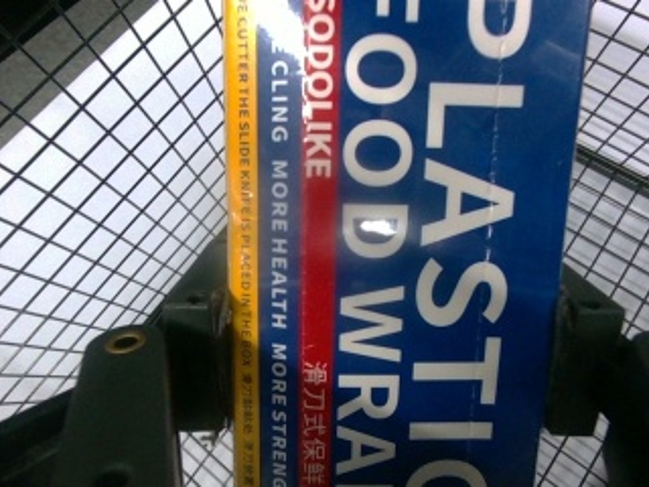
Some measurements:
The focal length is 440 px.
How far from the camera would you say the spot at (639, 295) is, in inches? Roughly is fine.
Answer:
8 inches
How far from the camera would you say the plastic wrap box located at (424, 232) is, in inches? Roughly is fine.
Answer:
2 inches
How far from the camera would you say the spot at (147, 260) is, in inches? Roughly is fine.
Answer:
8 inches
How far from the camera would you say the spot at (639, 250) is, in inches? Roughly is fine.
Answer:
8 inches
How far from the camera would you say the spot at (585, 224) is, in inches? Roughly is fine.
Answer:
8 inches
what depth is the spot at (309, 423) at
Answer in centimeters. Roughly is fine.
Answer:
7 centimeters
